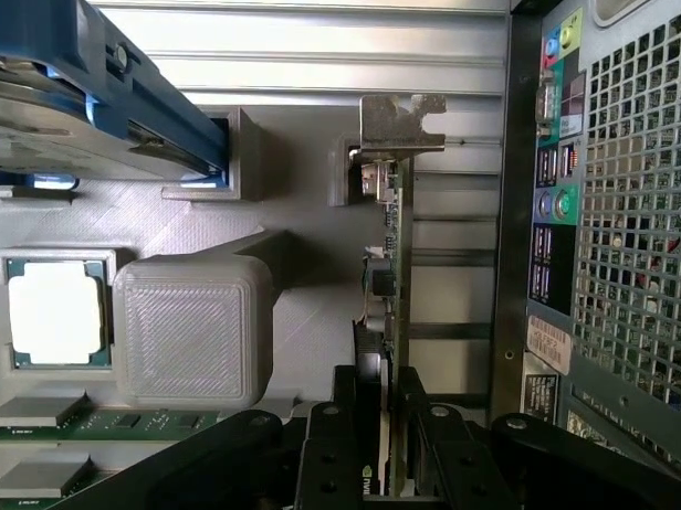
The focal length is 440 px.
**Question:** How far does point (92, 464) lie from the point of view of this shot in m?
**Answer:** 0.227 metres

**Question:** Estimate the camera's range to point (79, 358). Give it in m.
**Answer:** 0.208 metres

**Question:** how about point (444, 235), is it farther than 0.4 metres from the camera
**Answer:** no

**Question:** Estimate the distance from the camera to point (557, 190). Give it in m.
**Answer:** 0.186 metres

**Question:** how far past point (368, 102) is point (394, 18), depth-wise
Give it in m.
**Answer:** 0.121 metres

